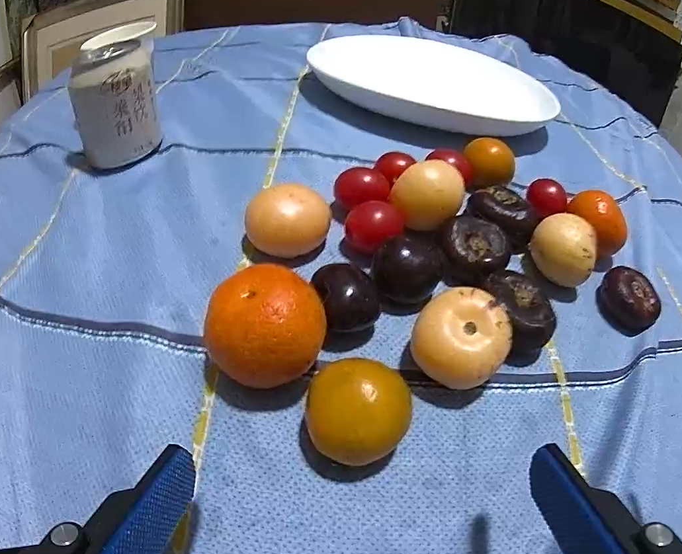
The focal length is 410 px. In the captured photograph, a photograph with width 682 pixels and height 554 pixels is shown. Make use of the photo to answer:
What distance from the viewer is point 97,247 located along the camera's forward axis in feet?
0.691

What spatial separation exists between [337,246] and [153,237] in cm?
10.6

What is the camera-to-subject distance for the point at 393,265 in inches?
7.19

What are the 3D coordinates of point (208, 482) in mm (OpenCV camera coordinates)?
(-50, 73, 129)

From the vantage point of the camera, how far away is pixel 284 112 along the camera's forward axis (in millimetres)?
331

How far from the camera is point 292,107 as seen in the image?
0.340 m

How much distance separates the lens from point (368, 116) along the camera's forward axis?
0.336m

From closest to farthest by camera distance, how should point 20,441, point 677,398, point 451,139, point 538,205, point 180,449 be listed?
point 180,449 < point 20,441 < point 677,398 < point 538,205 < point 451,139

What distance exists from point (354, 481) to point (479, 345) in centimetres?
6.9

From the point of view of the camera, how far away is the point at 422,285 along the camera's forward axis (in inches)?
7.16

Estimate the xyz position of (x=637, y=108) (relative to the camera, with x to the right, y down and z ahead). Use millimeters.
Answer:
(1174, -747, 1231)

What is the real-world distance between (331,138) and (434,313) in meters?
0.195

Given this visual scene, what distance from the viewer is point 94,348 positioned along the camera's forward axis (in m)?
0.165

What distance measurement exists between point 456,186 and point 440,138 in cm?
13.2

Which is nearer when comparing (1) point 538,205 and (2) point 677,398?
(2) point 677,398

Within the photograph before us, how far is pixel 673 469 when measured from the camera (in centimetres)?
13.4

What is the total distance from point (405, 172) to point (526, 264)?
3.50 inches

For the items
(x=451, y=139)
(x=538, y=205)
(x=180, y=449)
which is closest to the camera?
(x=180, y=449)

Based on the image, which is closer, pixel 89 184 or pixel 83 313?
pixel 83 313

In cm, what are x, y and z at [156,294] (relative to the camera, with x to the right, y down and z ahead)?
(-9.2, 0.6, 18.9)

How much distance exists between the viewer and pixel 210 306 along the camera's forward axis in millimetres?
145

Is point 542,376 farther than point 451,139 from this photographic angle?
No

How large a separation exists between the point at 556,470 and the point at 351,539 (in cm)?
7.5
